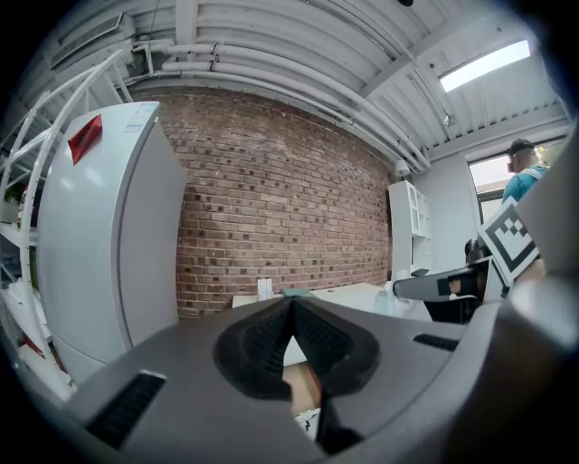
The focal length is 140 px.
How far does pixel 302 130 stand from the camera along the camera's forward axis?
3.727ft

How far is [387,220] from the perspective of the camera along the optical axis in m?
1.55

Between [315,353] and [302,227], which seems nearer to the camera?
[315,353]

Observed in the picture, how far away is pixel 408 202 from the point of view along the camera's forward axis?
1.29 metres

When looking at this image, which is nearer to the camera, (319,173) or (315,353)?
(315,353)

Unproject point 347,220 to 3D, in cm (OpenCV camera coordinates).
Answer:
(54.6, -10.3, 125.2)

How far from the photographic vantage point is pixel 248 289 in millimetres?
854

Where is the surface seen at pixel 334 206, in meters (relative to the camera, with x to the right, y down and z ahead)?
(0.394, -0.230, 1.198)

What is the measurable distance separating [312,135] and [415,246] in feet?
7.08

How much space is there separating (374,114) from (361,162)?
57.0 cm

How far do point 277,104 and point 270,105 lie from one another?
8.7 centimetres

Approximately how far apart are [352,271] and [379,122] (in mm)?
1800

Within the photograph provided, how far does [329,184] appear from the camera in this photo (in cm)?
119.9

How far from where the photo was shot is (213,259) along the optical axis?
78.8cm

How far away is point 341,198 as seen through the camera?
4.073 ft

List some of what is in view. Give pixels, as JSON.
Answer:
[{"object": "drawer", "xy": [302, 385]}]

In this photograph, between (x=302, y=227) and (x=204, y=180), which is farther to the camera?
(x=302, y=227)

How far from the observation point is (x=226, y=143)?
0.86 metres
